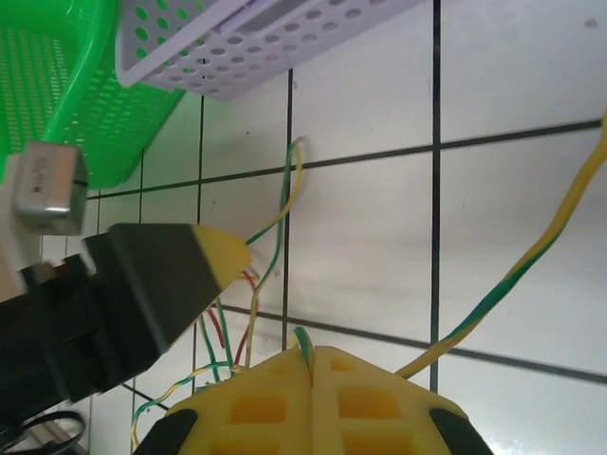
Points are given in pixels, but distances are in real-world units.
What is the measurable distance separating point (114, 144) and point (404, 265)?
0.912ft

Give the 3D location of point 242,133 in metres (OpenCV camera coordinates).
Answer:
(-0.046, -0.074, 0.283)

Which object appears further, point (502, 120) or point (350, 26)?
point (350, 26)

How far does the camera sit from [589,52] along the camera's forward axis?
5.91 inches

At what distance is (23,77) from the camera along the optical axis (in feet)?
1.442

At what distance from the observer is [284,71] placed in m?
0.253

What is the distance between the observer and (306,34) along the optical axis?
211mm

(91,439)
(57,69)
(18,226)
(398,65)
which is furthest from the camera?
(57,69)

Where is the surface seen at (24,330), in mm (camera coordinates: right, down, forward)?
(-111, 39, 147)

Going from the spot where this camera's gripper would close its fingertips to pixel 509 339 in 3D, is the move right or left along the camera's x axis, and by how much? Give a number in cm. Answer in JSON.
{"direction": "right", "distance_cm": 8.9}

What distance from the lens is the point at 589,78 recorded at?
0.492 ft

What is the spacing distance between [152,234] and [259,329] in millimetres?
123

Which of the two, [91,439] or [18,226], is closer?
[18,226]

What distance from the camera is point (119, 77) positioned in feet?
0.765

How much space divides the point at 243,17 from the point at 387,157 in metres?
0.101

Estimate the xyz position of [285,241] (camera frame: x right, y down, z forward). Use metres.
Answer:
(-0.012, 0.007, 0.250)

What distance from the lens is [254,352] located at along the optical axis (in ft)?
0.869

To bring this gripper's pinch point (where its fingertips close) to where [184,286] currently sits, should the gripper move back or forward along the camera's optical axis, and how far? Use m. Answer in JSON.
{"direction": "forward", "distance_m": 0.073}

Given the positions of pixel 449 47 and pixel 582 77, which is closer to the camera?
pixel 582 77

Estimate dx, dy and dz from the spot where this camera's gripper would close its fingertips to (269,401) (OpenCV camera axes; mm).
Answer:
(-8, -2, -22)

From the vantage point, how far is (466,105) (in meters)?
0.180

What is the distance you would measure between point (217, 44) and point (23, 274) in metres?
0.151

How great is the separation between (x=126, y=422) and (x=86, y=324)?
294mm

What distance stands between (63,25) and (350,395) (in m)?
0.629

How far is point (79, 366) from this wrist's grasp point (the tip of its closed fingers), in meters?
0.105

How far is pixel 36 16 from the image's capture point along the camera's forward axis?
0.485 metres

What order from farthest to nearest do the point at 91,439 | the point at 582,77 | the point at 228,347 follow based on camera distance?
the point at 91,439, the point at 228,347, the point at 582,77
